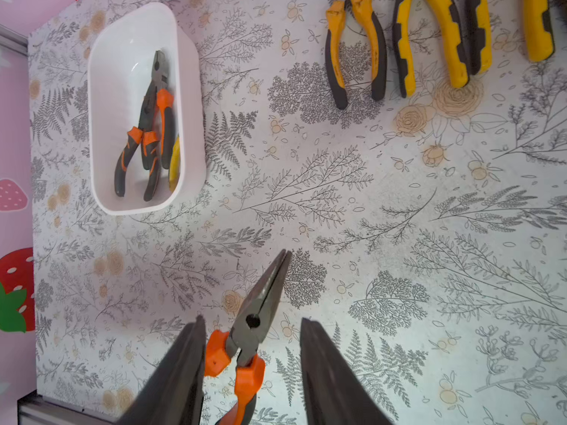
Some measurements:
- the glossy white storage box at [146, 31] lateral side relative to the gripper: left
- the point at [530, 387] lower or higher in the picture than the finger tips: lower
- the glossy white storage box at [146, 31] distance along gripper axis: 36.6 cm
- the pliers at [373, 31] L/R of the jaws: right
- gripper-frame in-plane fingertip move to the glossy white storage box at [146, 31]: left: 15.5 cm, up: 12.3 cm
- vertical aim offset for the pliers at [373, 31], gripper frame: up: 11.2 cm
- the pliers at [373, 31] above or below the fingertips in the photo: above
